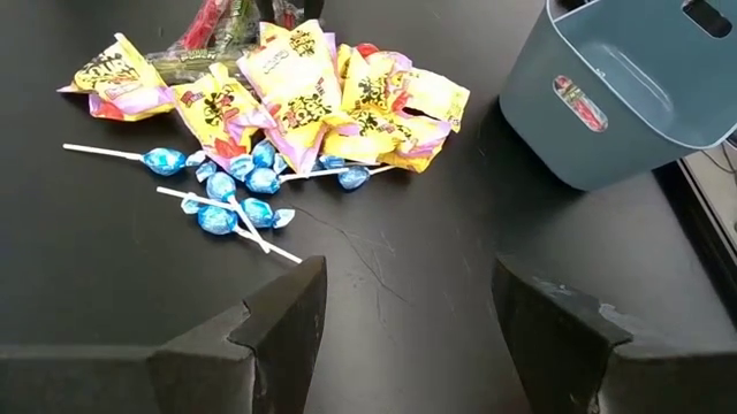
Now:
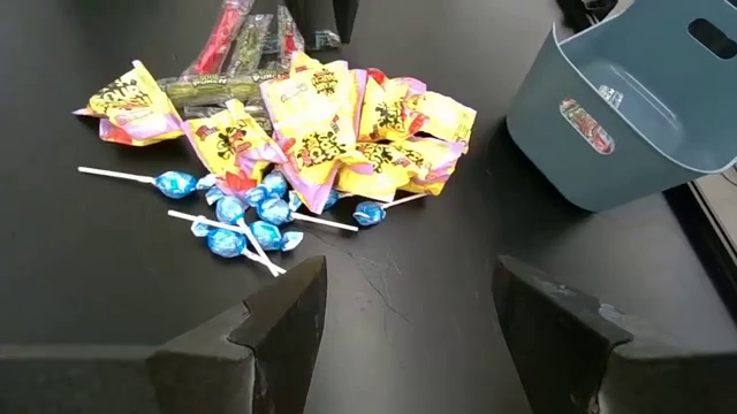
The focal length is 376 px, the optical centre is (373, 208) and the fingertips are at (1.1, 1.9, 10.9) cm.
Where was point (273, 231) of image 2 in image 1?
[264, 208]
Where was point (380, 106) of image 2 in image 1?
[364, 82]
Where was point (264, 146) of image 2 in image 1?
[252, 112]
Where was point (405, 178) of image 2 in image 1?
[390, 145]
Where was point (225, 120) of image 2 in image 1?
[210, 85]
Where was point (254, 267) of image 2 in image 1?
[245, 244]
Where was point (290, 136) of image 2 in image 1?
[277, 102]
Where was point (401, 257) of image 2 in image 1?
[393, 234]
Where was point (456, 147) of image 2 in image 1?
[446, 125]
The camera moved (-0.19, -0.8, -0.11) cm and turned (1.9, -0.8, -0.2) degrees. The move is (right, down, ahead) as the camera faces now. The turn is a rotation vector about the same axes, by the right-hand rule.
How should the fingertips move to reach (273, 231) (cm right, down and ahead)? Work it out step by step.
Match in image 1: (264, 208)
Lens distortion: small
Corrected for the turn = (264, 208) rotated by (-1.9, 0.8, 0.2) degrees = (270, 220)
Disparity in y = 220 - 231 = -11 px
Pixels from centre = 220 - 208 = 12 px
Depth = (focal length * move down - pixels from centre * move ahead) / disparity = (376 * (-0.8) - 12 * (-0.11)) / (-11) = (-300.8 - (-1.32)) / (-11) = -299.48 / (-11) = 27.2 cm
Right of the camera = (x - centre x) * depth / focal length = (273 - 373) * 27.2 / 376 = -7.2 cm
Down from the camera = (y - centre y) * depth / focal length = (231 - 208) * 27.2 / 376 = 1.7 cm
From the fingertips = (right, down, depth) - fingertips = (-7.2, 1.7, 27.2) - (1.1, 1.9, 10.9) = (-8.3, -0.2, 16.3) cm
Is that point where the fingertips would close? no
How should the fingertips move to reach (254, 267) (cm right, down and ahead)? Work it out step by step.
Match in image 1: (245, 244)
Lens distortion: small
Corrected for the turn = (245, 244) rotated by (-1.9, 0.8, 0.2) degrees = (250, 256)
Disparity in y = 256 - 267 = -11 px
Pixels from centre = 256 - 208 = 48 px
Depth = (focal length * move down - pixels from centre * move ahead) / disparity = (376 * (-0.8) - 48 * (-0.11)) / (-11) = (-300.8 - (-5.28)) / (-11) = -295.52 / (-11) = 26.9 cm
Right of the camera = (x - centre x) * depth / focal length = (254 - 373) * 26.9 / 376 = -8.5 cm
Down from the camera = (y - centre y) * depth / focal length = (267 - 208) * 26.9 / 376 = 4.2 cm
From the fingertips = (right, down, depth) - fingertips = (-8.5, 4.2, 26.9) - (1.1, 1.9, 10.9) = (-9.6, 2.3, 16.0) cm
Is that point where the fingertips would close? no
